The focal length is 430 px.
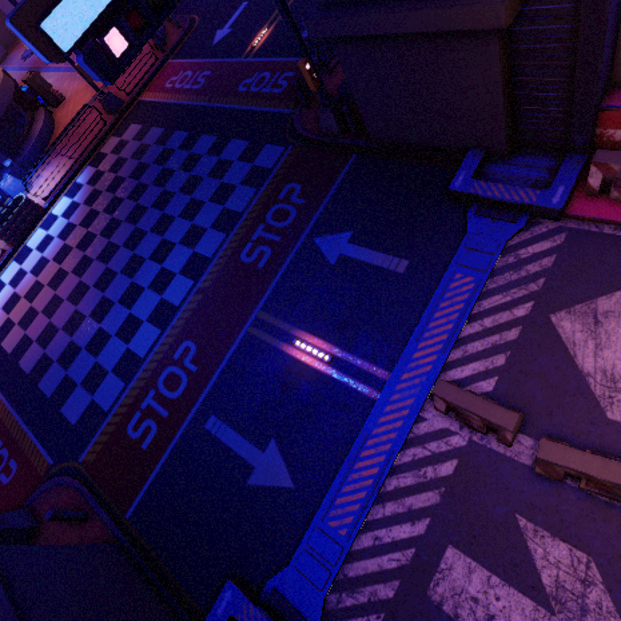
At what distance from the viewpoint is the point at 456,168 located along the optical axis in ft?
35.9

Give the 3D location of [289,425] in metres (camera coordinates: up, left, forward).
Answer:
(-2.61, 0.49, 9.82)

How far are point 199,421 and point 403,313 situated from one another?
5.78 meters

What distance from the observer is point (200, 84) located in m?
18.7

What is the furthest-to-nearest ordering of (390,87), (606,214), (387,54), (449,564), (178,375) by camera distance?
1. (178,375)
2. (390,87)
3. (387,54)
4. (606,214)
5. (449,564)

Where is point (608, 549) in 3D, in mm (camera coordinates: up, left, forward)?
(-3652, -4558, 6678)

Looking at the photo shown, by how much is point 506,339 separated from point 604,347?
5.30 ft

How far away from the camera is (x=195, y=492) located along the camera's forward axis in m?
10.1

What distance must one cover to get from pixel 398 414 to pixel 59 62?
8.96 m

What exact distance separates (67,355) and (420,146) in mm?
12956

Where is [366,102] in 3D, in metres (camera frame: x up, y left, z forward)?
(5.43, -1.45, 10.99)

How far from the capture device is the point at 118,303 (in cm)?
1442

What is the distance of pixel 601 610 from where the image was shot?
643 cm

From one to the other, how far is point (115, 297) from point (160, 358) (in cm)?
372

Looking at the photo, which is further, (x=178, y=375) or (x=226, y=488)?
(x=178, y=375)

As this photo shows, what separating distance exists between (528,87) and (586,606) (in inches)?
364

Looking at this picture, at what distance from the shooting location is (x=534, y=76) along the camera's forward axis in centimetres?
839

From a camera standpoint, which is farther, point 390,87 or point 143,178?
point 143,178

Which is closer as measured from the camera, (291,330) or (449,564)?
(449,564)

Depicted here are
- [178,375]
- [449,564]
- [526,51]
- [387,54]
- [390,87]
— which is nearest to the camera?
[449,564]

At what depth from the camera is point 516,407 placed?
8033 millimetres

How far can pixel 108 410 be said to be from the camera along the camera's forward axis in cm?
1243

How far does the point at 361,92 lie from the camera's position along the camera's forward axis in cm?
1078
